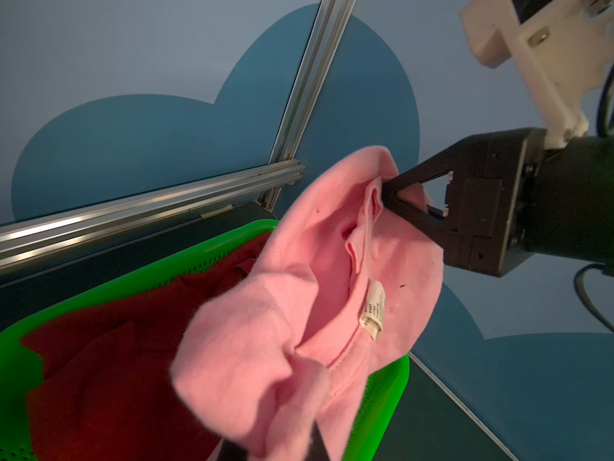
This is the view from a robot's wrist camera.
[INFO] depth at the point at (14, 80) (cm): 18.7
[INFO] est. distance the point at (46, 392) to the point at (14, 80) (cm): 22.7
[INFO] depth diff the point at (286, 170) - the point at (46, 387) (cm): 34.7
